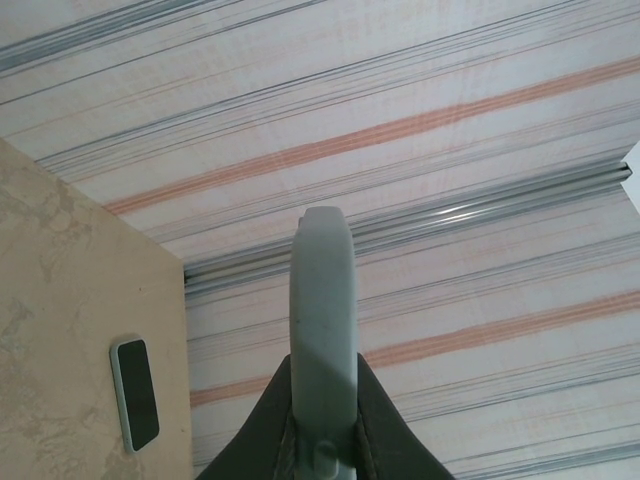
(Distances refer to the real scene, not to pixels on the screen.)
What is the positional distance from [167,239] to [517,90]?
0.64 m

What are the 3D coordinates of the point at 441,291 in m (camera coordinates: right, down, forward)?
(0.252, 0.109, 0.783)

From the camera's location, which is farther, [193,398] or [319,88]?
[193,398]

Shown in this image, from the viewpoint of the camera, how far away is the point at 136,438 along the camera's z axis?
0.53 metres

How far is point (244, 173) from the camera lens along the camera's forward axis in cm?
60.4

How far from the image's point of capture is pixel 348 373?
0.233ft

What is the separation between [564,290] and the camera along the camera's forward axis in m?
0.74

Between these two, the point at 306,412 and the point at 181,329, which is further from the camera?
the point at 181,329

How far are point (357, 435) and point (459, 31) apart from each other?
485 millimetres

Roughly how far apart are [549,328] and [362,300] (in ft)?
1.16

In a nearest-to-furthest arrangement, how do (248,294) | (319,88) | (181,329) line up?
(319,88) → (181,329) → (248,294)

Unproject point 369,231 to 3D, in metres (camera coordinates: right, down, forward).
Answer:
(0.114, -0.013, 0.833)

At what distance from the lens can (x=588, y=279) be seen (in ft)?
2.44

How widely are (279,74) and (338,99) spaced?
88mm

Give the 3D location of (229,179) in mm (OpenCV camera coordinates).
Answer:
(-135, -91, 611)

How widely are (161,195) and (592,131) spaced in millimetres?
742

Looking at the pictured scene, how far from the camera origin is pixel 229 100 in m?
0.47

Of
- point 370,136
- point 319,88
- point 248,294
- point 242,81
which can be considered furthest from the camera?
point 248,294

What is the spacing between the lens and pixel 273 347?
798 millimetres

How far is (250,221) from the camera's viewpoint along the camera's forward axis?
74.1 centimetres

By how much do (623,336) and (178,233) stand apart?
0.83m

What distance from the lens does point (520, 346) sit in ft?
2.36
